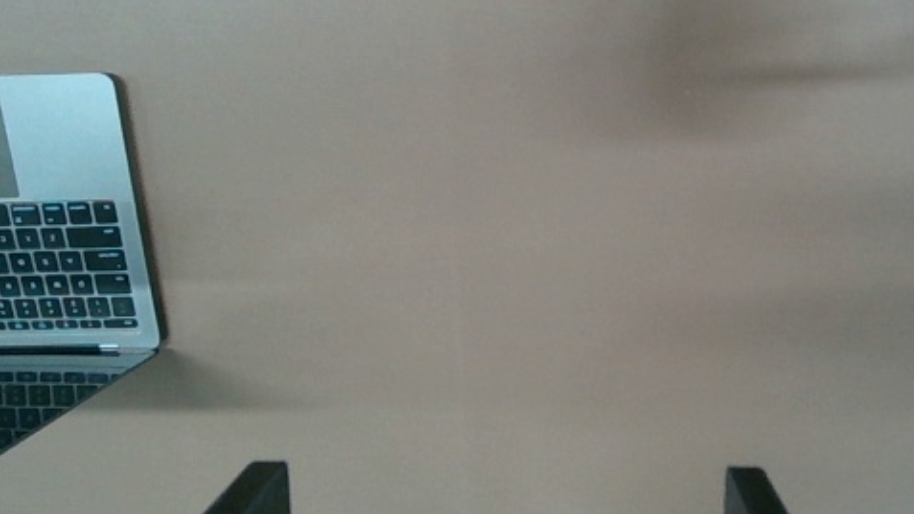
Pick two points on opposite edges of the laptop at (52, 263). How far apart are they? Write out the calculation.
True size ≈ 23.7 cm
Opposite edges: (52, 75), (52, 419)
Size in the image = 419 − 75 = 344 px
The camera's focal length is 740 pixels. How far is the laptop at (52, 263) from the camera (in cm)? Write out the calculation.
Depth = focal length × true size / size in the image = 740 × 23.7 / 344 = 51.0 cm
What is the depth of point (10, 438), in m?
0.433
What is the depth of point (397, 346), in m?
0.573
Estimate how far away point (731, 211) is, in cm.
54.2
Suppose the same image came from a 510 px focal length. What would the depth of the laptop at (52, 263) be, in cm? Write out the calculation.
Depth = focal length × true size / size in the image = 510 × 23.7 / 344 = 35.1 cm
